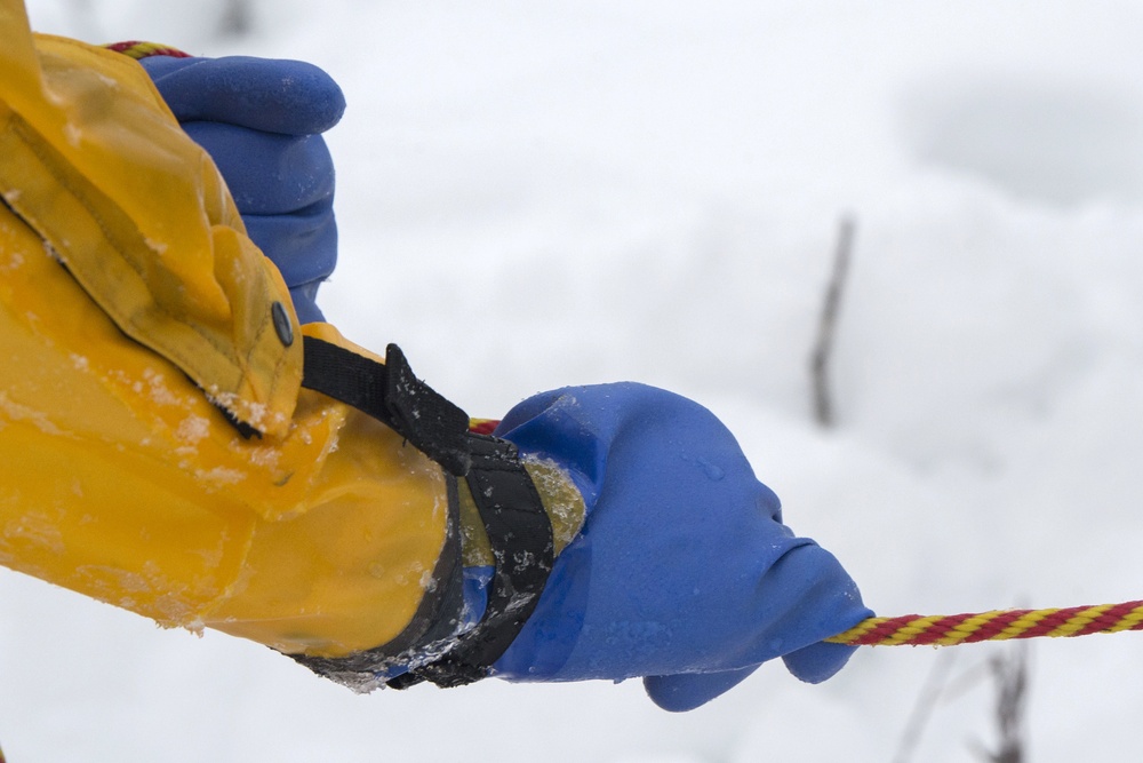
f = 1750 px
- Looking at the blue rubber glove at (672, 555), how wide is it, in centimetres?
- Around 12.8 cm.
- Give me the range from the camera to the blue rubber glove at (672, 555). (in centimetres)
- Around 69.9 cm.
